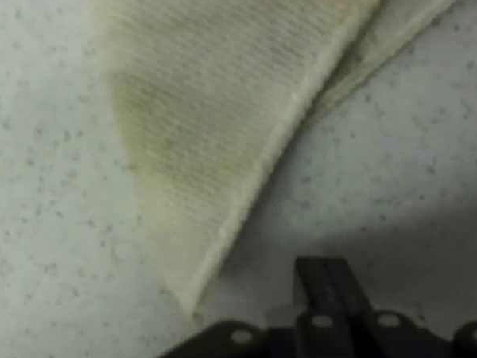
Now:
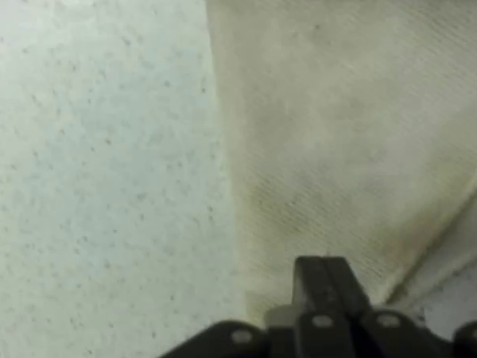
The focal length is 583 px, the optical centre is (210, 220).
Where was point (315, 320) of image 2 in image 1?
on the gripper
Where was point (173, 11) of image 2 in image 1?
out of view
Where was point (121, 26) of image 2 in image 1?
out of view
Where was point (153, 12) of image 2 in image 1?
out of view
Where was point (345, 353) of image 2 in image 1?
on the gripper
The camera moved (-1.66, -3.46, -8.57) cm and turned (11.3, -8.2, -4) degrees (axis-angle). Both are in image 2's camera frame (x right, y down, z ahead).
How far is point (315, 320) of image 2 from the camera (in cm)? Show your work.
Match in image 1: it moves with the camera, so can't triangulate
Estimated depth ≈ 12.7 cm
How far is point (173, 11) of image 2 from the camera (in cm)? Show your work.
Match in image 1: out of view, so can't triangulate
Estimated depth ≈ 21.3 cm
